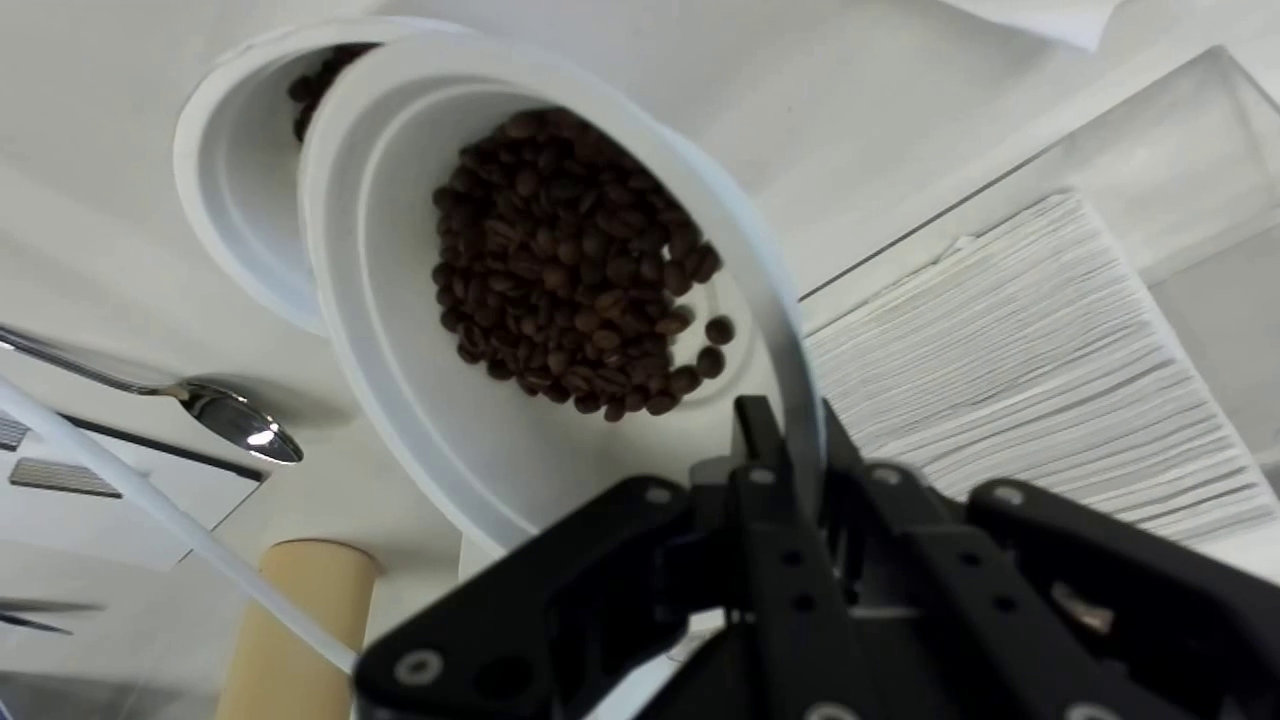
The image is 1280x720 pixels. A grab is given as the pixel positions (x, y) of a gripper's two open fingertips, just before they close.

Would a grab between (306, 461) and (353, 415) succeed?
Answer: No

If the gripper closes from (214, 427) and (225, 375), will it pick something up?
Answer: Yes

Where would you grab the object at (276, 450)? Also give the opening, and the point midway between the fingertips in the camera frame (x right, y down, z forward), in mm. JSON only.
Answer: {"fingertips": [[198, 429], [255, 373]], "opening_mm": 78, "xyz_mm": [-239, 22, 418]}

